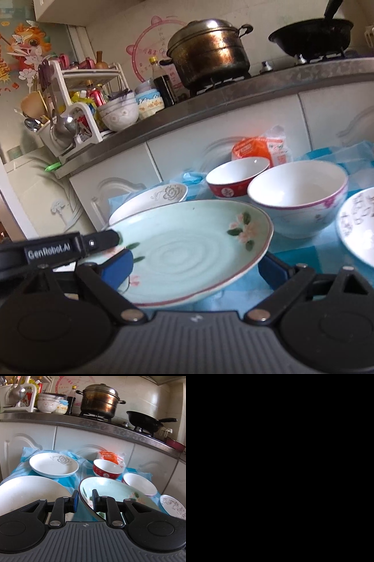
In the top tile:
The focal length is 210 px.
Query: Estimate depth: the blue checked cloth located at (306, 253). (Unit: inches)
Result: Roughly 7.4 in.
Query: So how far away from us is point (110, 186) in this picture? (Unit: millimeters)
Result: Roughly 645 mm.
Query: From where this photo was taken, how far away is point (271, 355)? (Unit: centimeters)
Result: Roughly 3.6 cm.
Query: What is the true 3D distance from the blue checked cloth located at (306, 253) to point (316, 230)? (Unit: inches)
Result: Roughly 1.0 in.
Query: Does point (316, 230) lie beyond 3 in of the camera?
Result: Yes.
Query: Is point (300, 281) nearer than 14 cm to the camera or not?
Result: Yes.
